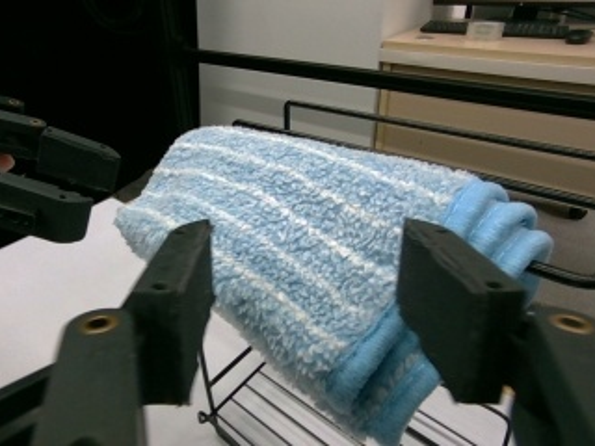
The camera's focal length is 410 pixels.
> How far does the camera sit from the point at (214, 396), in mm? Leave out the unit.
378
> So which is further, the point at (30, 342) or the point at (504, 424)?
point at (30, 342)
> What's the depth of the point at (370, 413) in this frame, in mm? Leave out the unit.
131
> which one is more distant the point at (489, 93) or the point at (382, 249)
point at (489, 93)
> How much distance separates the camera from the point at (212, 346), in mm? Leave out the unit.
427
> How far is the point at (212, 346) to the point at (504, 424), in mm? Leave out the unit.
281
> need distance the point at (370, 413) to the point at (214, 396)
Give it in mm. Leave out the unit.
287
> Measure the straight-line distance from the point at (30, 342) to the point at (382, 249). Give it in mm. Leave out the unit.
448
